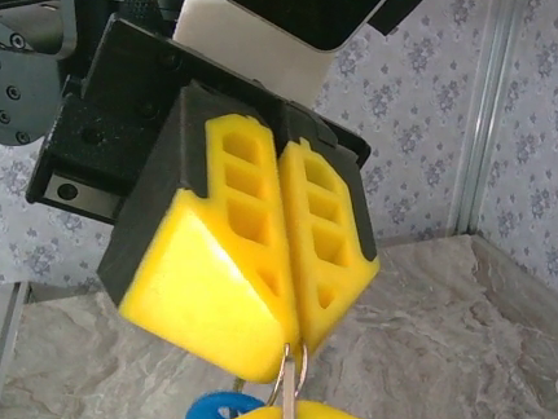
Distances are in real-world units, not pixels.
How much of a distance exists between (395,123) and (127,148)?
700 mm

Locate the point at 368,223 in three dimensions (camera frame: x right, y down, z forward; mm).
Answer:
(24, 4, 135)

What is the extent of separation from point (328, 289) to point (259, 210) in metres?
0.023

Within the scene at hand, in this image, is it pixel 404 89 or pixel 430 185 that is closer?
pixel 404 89

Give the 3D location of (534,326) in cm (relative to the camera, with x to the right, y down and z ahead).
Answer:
(33.2, 15.3, 64.6)

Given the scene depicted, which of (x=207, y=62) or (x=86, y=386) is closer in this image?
(x=207, y=62)

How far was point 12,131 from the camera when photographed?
0.227 m

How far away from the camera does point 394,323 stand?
0.651 m

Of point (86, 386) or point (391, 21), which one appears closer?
point (391, 21)

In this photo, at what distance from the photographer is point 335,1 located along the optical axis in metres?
0.136

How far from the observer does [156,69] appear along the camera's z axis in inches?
5.49

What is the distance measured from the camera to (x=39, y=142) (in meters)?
0.661

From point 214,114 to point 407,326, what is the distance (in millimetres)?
581

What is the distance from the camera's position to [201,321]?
0.337 ft

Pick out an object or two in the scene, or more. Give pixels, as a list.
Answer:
- keyring (291, 375)

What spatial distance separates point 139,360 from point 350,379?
250 millimetres

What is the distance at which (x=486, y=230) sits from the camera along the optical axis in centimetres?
87.8

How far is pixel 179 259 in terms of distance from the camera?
0.336 feet
